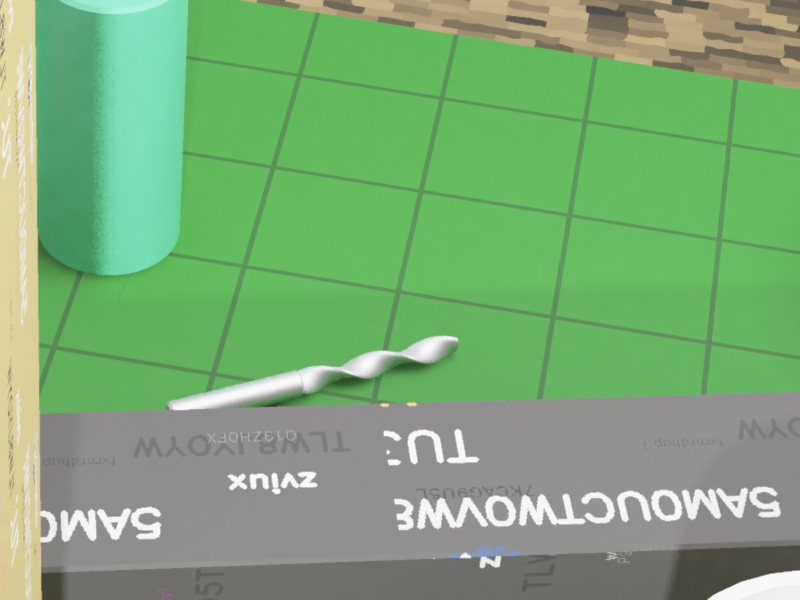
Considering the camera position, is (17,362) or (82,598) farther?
(82,598)

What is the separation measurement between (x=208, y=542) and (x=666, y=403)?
0.345 feet

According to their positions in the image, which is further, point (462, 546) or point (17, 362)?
point (462, 546)

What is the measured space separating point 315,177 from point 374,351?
6.8cm

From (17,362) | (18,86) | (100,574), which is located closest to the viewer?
(18,86)

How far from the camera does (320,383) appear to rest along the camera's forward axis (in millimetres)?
629

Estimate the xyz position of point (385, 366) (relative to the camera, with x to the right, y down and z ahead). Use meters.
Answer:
(-0.003, 0.015, 0.635)

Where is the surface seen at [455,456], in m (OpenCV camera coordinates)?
(0.011, 0.032, 0.569)

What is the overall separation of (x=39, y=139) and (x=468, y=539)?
154 mm

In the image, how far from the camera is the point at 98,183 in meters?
0.633

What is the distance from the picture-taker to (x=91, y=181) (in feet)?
2.075

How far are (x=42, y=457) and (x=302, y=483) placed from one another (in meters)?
0.053

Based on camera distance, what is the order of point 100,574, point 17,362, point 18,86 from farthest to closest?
point 100,574
point 17,362
point 18,86

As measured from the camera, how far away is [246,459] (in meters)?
0.563

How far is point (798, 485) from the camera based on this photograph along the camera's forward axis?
22.47 inches

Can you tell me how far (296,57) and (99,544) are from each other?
21.0cm

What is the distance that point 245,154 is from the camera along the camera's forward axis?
0.690 meters

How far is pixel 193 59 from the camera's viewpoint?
2.346ft

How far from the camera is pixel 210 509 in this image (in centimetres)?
55.3

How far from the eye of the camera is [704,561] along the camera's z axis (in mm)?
560

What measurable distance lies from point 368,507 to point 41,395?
0.102 m

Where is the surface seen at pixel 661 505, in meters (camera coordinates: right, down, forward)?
(0.053, 0.042, 0.564)

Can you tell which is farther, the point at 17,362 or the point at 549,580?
the point at 549,580
